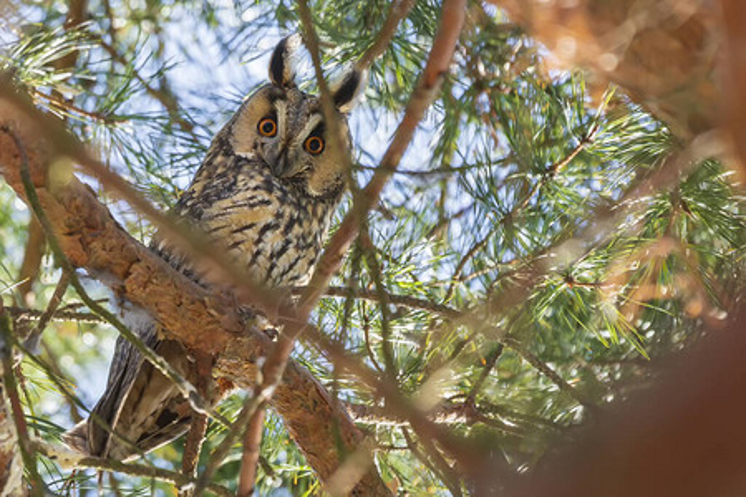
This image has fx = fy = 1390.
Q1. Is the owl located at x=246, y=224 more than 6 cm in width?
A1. Yes.

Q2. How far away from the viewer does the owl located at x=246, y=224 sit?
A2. Somewhere near 37.4 in.

